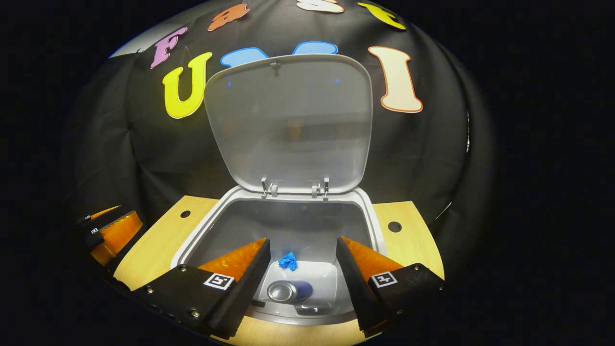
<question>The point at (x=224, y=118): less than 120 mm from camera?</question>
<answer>no</answer>
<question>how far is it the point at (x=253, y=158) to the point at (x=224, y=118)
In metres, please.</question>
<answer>About 0.074 m apart.</answer>
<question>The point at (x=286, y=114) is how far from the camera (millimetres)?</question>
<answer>The depth is 157 mm.</answer>
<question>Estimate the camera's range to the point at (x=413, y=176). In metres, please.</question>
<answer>It's roughly 0.507 m from the lens.</answer>
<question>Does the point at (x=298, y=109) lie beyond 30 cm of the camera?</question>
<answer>no</answer>
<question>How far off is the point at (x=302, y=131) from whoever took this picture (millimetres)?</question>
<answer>Maybe 170 mm.</answer>
